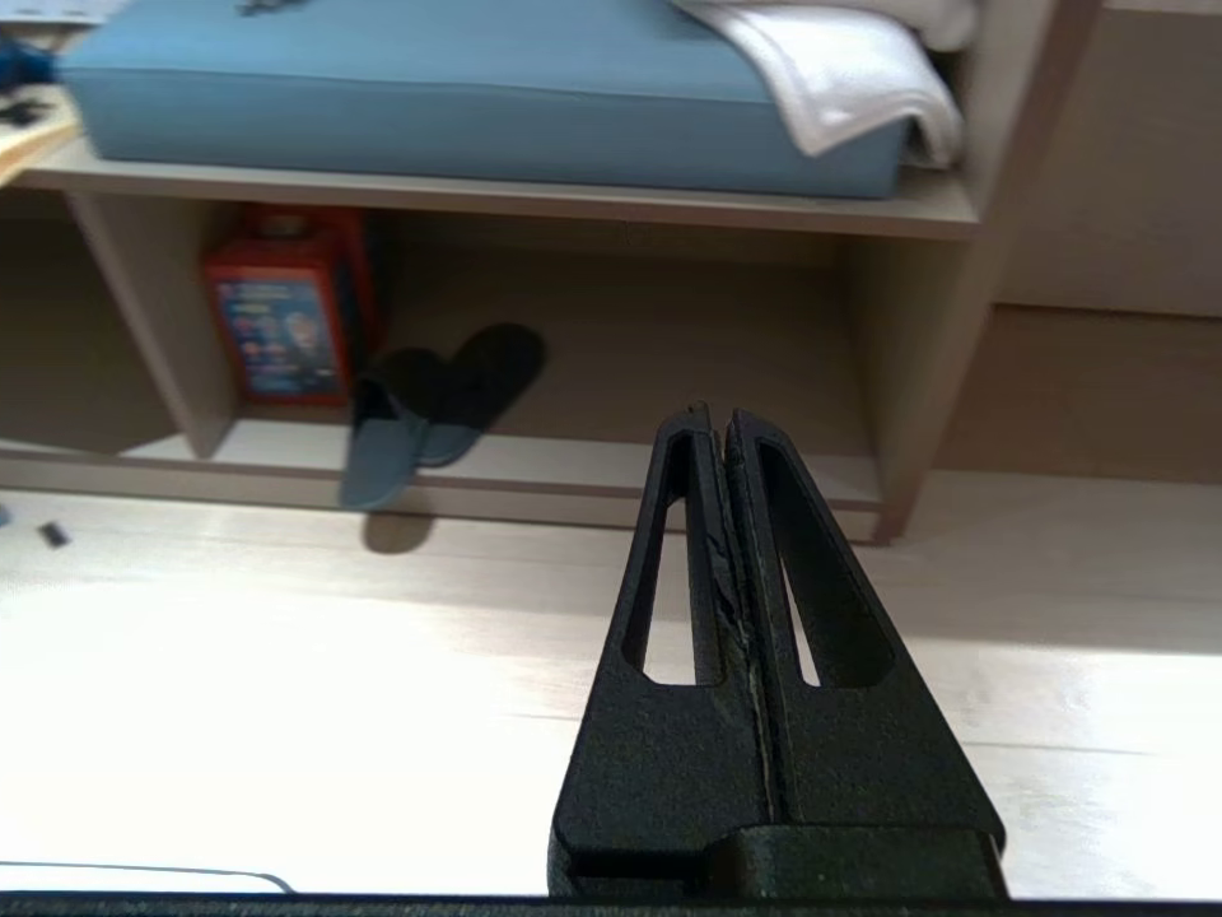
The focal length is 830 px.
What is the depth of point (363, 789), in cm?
77.8
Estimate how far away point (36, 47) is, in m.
0.893
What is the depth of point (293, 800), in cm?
76.7
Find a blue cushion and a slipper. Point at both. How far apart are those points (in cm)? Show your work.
Blue cushion: pixel (531, 91), depth ≈ 68.6 cm
Slipper: pixel (497, 364), depth ≈ 109.4 cm
Offset across the image ≈ 21.2 cm
Depth offset = 109.4 − 68.6 = 40.8 cm
Straight-line distance = √(offset across the image² + depth offset²) = √(21.2² + 40.8²) = 46.0 cm
